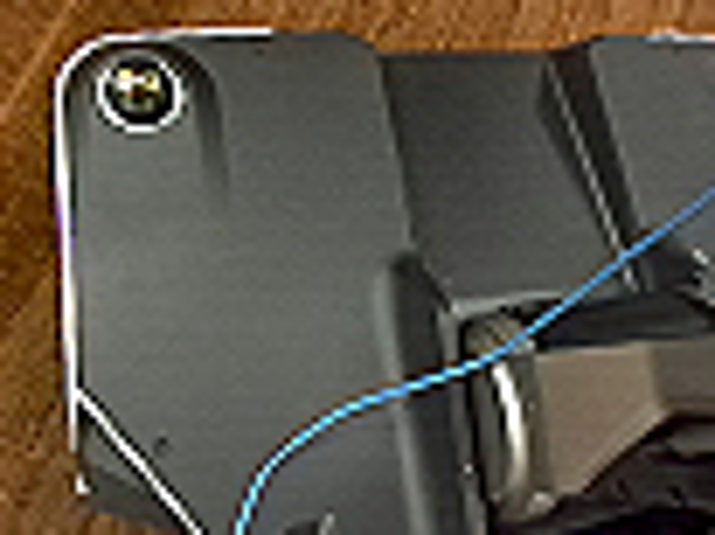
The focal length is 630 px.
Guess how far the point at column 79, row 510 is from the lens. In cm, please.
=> Approximately 65.6 centimetres.
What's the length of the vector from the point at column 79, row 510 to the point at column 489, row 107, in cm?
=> Approximately 55.9 centimetres.
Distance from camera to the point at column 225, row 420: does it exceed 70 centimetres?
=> Nope.
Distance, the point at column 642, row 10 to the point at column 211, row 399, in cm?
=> Approximately 83.8 centimetres.
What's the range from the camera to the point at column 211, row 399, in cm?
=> Approximately 38.8 centimetres.
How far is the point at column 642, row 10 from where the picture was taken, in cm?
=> Approximately 88.5 centimetres.
